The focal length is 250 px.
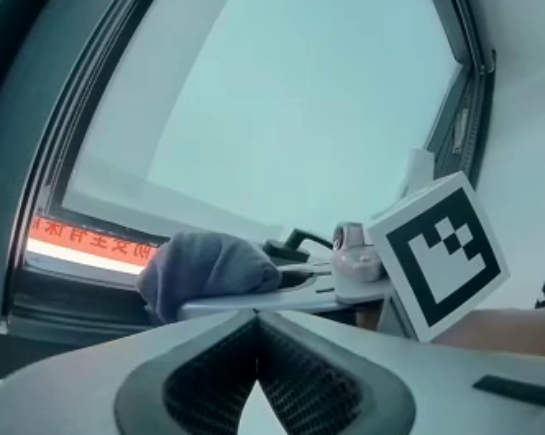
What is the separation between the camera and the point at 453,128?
65.6cm

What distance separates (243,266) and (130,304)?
9.5 centimetres

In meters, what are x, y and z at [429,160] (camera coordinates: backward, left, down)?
(-0.662, -0.466, -0.159)

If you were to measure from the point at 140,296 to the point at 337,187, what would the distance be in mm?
455

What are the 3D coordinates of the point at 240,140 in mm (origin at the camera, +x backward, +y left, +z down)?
(-359, 48, -116)

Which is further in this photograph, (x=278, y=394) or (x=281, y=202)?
(x=281, y=202)

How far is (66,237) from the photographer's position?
0.767 feet

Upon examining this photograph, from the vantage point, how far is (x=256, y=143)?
37.8 centimetres

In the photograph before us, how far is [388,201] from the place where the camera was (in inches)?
27.37

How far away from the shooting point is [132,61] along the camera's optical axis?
0.738 feet

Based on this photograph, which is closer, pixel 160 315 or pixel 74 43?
pixel 74 43

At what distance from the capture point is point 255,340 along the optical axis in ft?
0.339

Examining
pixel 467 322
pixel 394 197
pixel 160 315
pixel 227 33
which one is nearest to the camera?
pixel 467 322

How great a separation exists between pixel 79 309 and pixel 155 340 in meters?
0.111

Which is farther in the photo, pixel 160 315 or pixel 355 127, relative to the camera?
pixel 355 127

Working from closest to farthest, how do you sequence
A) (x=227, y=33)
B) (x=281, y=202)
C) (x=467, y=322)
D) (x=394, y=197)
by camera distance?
(x=467, y=322) → (x=227, y=33) → (x=281, y=202) → (x=394, y=197)

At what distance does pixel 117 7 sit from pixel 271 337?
0.191 meters

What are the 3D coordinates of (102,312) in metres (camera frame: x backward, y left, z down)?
(-0.151, 0.119, 0.071)

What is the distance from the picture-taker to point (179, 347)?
0.077 meters

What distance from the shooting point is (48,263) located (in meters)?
0.192

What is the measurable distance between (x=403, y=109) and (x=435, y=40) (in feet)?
0.860

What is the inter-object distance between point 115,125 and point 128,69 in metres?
0.069

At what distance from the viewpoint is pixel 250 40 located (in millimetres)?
293
